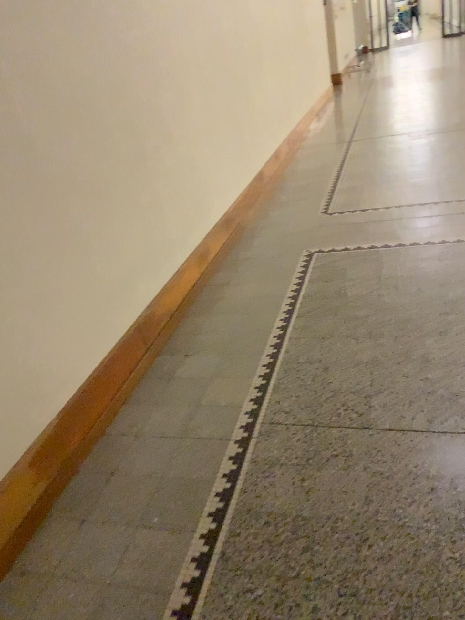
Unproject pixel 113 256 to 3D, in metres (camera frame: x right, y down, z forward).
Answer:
(-0.53, -0.21, 2.33)

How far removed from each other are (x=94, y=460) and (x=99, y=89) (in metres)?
1.56

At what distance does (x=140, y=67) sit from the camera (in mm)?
2594

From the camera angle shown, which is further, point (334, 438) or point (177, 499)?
point (334, 438)

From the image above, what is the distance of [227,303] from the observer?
293 cm

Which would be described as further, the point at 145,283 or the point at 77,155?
the point at 145,283

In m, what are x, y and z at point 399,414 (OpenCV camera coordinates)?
(0.62, 0.41, 1.88)

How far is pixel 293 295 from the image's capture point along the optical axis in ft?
9.37

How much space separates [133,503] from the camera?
173 cm

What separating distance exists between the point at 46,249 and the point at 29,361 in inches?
16.2

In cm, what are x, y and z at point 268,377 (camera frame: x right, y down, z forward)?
(16, 32, 223)

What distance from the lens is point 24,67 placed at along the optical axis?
180 cm

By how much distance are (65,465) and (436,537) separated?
127cm

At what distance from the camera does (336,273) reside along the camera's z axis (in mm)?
3006

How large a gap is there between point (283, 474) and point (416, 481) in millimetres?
423

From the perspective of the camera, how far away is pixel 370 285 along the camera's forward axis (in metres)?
2.80

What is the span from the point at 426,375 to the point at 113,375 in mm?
1310

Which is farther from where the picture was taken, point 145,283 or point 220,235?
point 220,235

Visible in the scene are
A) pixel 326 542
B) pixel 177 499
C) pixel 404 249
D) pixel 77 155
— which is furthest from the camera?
pixel 404 249

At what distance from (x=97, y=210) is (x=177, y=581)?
1470 millimetres

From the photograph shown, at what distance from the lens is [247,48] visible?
4.47 meters

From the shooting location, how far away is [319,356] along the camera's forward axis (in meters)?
2.31

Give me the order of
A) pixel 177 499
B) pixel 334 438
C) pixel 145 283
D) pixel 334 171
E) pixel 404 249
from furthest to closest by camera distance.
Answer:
pixel 334 171, pixel 404 249, pixel 145 283, pixel 334 438, pixel 177 499
